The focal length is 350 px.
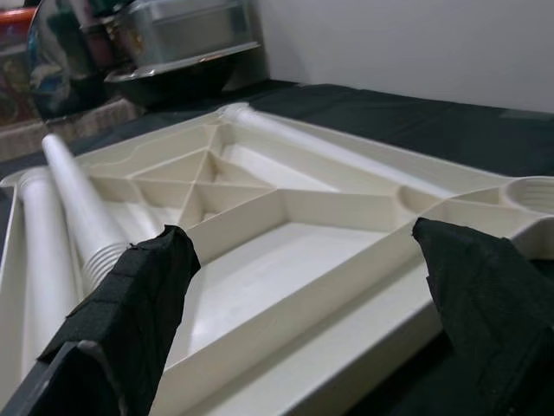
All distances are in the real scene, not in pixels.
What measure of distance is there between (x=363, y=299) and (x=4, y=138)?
104.9 centimetres

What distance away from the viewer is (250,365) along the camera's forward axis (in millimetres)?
172

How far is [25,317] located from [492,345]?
26.5cm

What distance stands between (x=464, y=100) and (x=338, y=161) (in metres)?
0.302

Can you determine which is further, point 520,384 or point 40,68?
point 40,68

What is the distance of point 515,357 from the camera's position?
0.204ft

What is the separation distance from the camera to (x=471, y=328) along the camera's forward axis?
0.075 meters

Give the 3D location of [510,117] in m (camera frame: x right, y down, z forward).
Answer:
(0.294, -0.113, 0.444)

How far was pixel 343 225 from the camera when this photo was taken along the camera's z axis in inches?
11.28

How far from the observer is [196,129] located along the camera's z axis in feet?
1.702

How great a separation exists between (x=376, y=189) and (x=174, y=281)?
0.246 m

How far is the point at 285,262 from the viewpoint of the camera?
260 millimetres

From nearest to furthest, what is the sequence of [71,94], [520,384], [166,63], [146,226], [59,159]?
1. [520,384]
2. [146,226]
3. [59,159]
4. [166,63]
5. [71,94]

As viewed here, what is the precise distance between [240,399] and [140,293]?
12.0 centimetres

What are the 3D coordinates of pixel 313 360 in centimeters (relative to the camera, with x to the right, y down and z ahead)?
(1.6, 7.5, 17.1)

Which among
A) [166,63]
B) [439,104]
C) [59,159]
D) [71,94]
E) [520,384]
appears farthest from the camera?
[71,94]

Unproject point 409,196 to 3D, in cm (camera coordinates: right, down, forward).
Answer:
(10.1, -0.8, 27.4)

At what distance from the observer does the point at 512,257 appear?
6.9 cm

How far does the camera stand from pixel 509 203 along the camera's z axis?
0.233 m

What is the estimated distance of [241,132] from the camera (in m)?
0.496

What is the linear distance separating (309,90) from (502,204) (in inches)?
22.21

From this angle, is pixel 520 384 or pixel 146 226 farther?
pixel 146 226

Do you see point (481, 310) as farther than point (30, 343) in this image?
No
